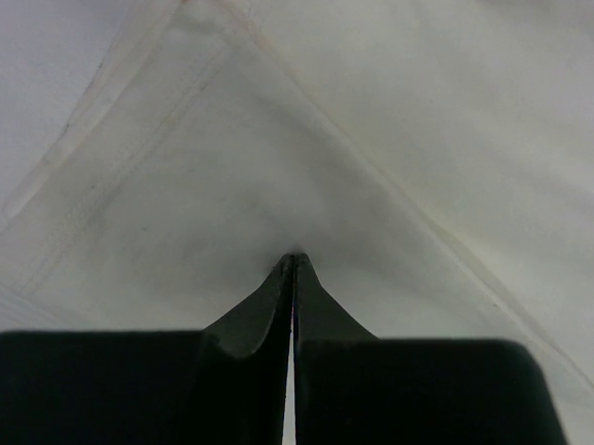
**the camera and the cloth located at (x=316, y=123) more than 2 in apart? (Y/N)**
Y

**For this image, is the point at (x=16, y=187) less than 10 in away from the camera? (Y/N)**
Y

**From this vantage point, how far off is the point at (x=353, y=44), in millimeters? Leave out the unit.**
121

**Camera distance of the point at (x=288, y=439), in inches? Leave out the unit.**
2.8

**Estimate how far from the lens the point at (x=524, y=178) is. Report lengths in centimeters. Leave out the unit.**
13.4

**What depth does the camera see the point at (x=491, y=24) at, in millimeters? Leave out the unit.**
117

